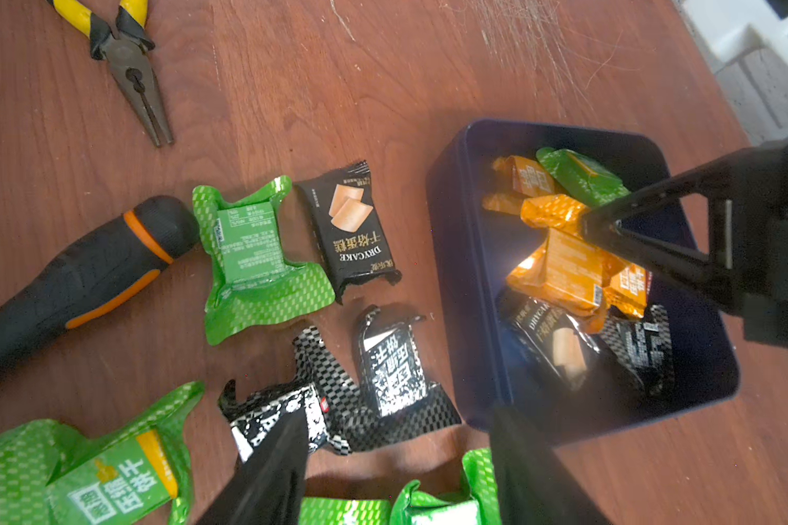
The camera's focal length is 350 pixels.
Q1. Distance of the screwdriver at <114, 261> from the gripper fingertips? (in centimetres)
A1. Around 15.7 centimetres.

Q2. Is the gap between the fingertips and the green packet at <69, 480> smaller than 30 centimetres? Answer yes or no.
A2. Yes.

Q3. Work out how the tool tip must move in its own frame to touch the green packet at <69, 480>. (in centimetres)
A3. Left 14.1 centimetres, down 7.1 centimetres and forward 2.3 centimetres.

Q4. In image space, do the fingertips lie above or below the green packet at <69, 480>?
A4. Above.

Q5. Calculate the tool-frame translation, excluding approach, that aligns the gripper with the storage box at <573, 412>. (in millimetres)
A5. Right 120 millimetres and down 138 millimetres.

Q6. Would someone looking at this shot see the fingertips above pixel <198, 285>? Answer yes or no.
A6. No.

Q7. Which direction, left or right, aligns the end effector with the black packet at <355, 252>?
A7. Left.

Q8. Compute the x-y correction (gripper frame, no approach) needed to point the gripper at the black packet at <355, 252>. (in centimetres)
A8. Left 3.0 centimetres and down 3.1 centimetres.

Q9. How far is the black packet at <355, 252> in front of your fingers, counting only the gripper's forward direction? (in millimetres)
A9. Around 127 millimetres.

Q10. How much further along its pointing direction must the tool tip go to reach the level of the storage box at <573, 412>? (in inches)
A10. Around 4.0 inches.

